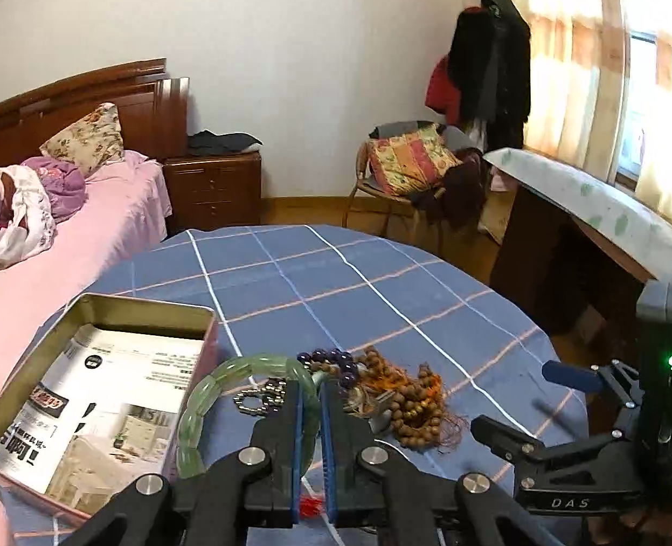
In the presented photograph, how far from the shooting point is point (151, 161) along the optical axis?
1.48 m

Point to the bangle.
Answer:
(218, 391)

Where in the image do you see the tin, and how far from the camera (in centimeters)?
[99, 413], 19.2 centimeters

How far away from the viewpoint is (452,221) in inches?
55.16

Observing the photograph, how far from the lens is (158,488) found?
5.5 centimetres

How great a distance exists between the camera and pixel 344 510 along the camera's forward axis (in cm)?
6.0

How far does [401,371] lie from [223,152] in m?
1.72

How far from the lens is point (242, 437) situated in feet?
0.70

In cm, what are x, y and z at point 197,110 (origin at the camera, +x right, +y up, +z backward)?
(-81.3, 101.3, -172.7)

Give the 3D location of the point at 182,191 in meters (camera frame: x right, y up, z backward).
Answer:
(-0.801, 0.451, -1.591)

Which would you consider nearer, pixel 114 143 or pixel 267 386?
pixel 267 386

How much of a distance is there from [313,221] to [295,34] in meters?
1.25

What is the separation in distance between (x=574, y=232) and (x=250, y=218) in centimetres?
158.1

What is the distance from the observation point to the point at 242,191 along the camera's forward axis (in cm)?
170.6

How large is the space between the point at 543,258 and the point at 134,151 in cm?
199.9

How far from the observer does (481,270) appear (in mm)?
1818

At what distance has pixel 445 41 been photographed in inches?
76.45

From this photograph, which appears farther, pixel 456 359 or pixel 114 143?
pixel 114 143

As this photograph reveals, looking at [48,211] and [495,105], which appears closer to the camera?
[48,211]
